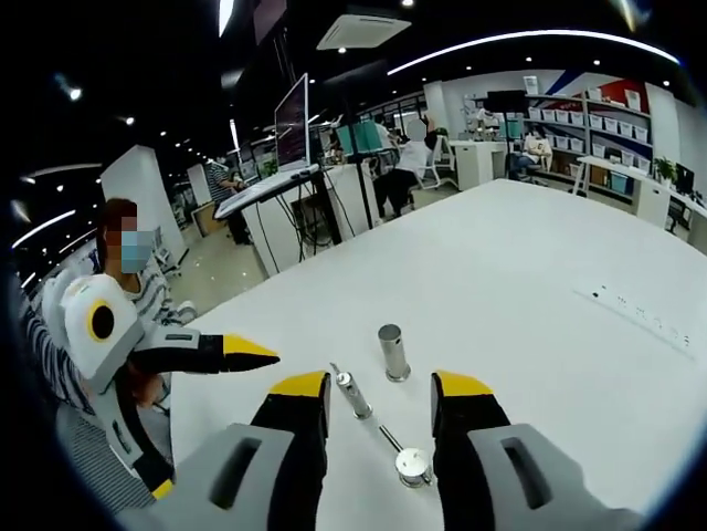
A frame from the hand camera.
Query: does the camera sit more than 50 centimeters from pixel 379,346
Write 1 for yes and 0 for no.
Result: 0
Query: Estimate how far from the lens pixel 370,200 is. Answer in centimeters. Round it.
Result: 214 centimeters or so.
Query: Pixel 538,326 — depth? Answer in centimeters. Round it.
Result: 22 centimeters from the camera.
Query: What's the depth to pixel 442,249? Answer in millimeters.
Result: Around 416 millimeters.
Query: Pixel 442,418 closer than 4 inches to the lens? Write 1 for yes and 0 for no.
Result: 1
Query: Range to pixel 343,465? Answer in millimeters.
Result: Estimated at 147 millimeters.
